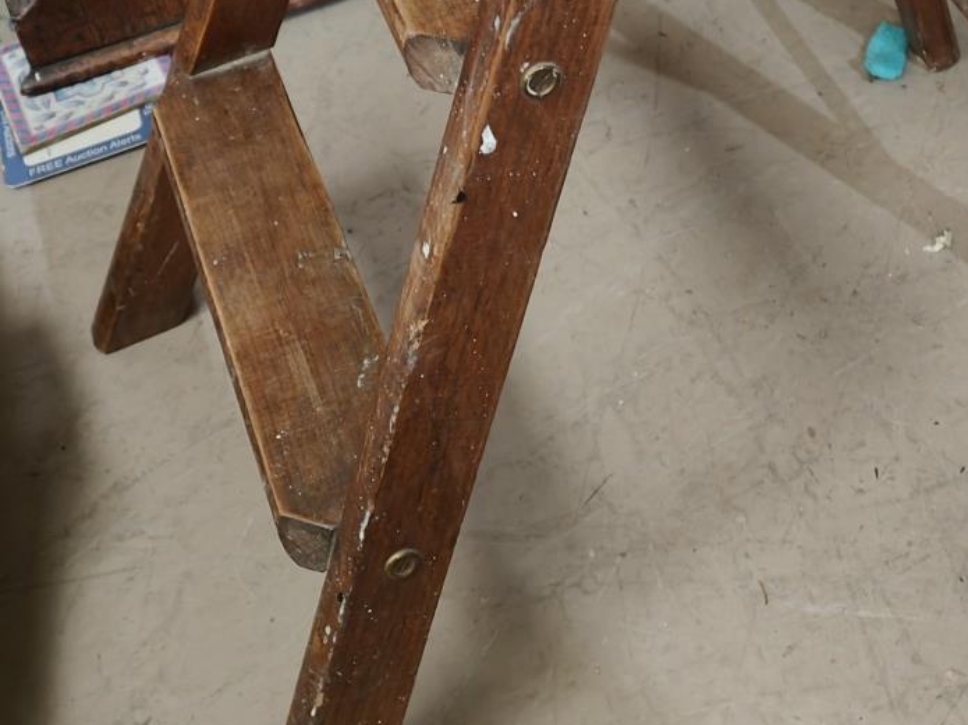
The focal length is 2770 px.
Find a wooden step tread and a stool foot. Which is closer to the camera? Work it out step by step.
Wooden step tread: pixel (276, 287), depth ≈ 127.7 cm
Stool foot: pixel (492, 195), depth ≈ 111.6 cm
Depths: 111.6 < 127.7
Answer: stool foot
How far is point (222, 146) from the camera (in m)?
1.338
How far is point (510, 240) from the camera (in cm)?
113.0
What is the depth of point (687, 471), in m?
1.390
